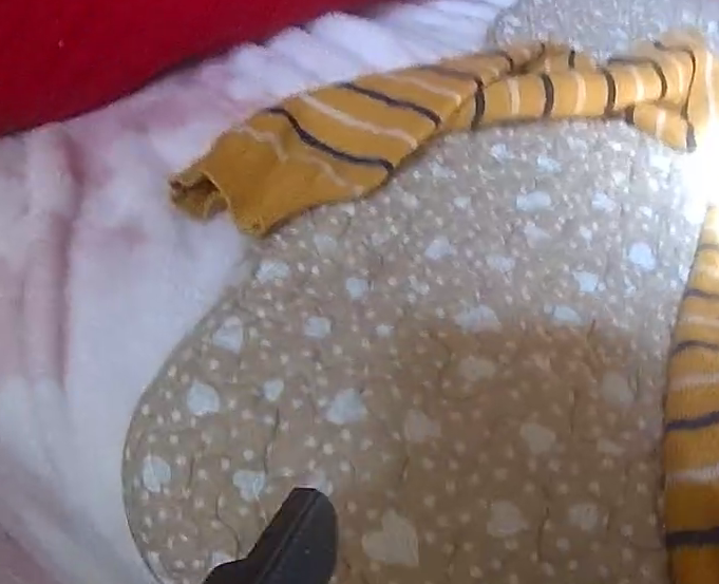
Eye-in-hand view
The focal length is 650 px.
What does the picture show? A mustard striped knit garment lies across a tan heart-patterned fabric item, with pale pink and red fabric behind and a dark gripper tip at the bottom.
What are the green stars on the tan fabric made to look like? They're whitish hearts, not green stars
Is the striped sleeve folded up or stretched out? Stretched out
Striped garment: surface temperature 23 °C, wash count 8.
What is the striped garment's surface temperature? The striped garment's surface temperature is 23 °C.
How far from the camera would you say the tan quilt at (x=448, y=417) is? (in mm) Approximately 214 millimeters
